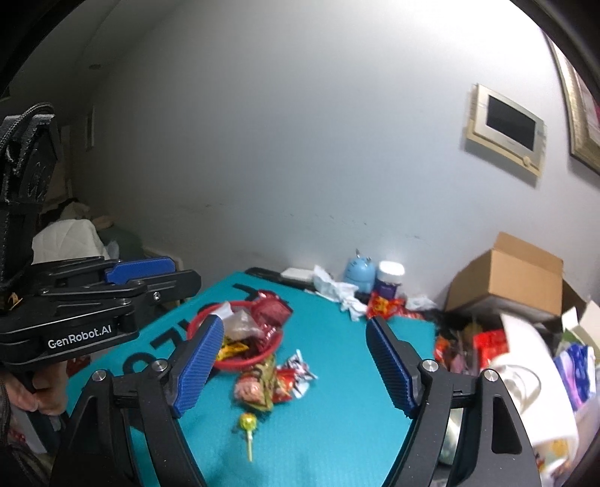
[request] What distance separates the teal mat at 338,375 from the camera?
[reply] Approx. 36.5 cm
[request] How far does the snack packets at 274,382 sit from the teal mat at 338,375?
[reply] Approx. 11.9 cm
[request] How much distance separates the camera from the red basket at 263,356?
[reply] Approx. 33.8 cm
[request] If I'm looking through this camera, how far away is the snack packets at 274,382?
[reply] Approx. 31.7 cm
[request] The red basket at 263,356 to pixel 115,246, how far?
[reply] Approx. 115.2 cm
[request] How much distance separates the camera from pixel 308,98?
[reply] Approx. 50.5 cm
